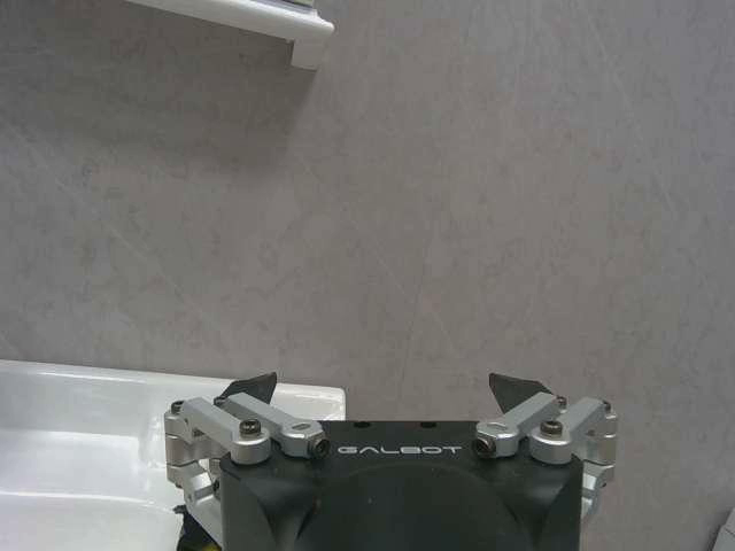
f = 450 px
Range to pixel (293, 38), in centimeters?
38.2 cm
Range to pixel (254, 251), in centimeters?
49.7 cm
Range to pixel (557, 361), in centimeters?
60.4 cm
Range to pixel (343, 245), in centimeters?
51.5 cm
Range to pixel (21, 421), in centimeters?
45.5 cm
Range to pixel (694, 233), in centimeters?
60.1 cm
